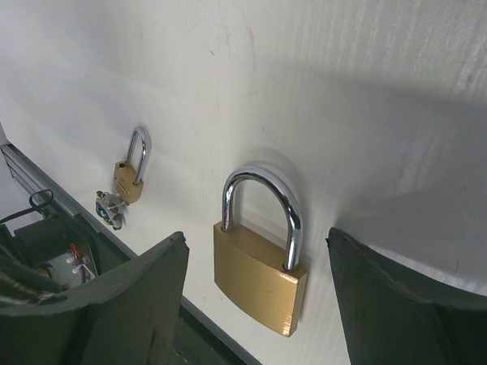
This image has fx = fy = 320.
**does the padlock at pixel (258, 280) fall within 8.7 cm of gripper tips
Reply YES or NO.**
YES

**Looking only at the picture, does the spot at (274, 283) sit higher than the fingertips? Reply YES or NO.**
NO

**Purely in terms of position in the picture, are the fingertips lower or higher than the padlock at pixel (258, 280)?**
higher

